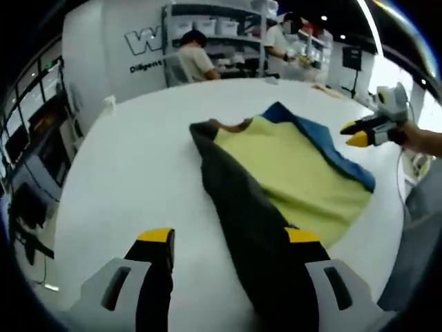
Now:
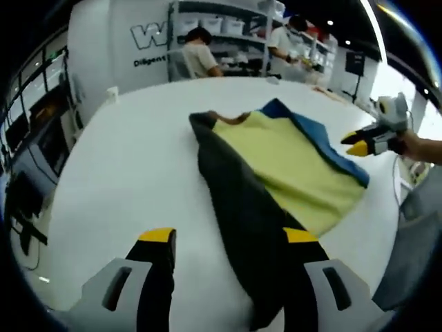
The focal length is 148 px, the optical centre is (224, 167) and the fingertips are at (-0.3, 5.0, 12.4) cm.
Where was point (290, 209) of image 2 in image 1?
[296, 221]
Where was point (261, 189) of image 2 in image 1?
[267, 204]
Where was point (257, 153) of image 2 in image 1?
[261, 163]
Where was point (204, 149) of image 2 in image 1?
[207, 163]
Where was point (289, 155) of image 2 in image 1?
[294, 163]
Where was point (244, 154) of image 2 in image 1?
[249, 166]
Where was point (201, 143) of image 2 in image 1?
[204, 157]
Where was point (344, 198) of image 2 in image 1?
[350, 206]
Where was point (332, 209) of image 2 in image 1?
[338, 218]
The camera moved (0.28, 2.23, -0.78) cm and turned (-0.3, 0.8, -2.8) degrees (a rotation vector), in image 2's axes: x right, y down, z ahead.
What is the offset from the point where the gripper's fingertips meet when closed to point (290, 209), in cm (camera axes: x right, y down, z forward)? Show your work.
Match in image 1: (296, 221)
Lens distortion: too large to triangulate
Depth by eye ≈ 19.1 cm
Right of the camera ≈ 9.4 cm
Down from the camera ≈ 6.0 cm
From the fingertips = (right, down, depth) - fingertips = (9.4, 6.0, 19.1) - (-0.3, 5.0, 12.4) = (9.7, 1.0, 6.7) cm
Would closing now pinch that exact spot? no
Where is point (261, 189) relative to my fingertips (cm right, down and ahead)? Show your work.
Match in image 1: (267, 204)
Lens distortion: too large to triangulate
Depth by eye ≈ 19.3 cm
Right of the camera = (x - centre x) · depth / focal length = (261 - 224) · 19.3 / 148 = 4.8 cm
Down from the camera = (y - centre y) · depth / focal length = (189 - 167) · 19.3 / 148 = 2.9 cm
From the fingertips = (right, down, depth) - fingertips = (4.8, 2.9, 19.3) - (-0.3, 5.0, 12.4) = (5.1, -2.1, 6.9) cm
Would closing now pinch that exact spot? no
